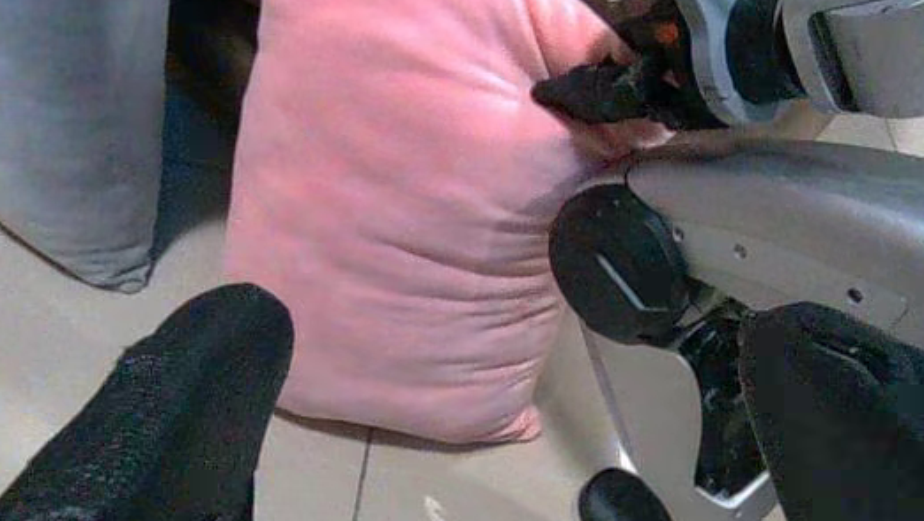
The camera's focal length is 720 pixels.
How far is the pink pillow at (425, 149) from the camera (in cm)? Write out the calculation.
Actual size ≈ 21.9 cm
Endpoints: (241, 129), (596, 169)
Size in pixels = √((596 - 241)² + (169 - 129)²) = 357 px
Distance from the camera = focal length × actual size / size in pixels = 720 × 21.9 / 357 = 44.2 cm
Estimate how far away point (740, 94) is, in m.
0.308
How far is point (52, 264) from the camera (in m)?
0.617
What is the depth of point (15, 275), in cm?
60.6
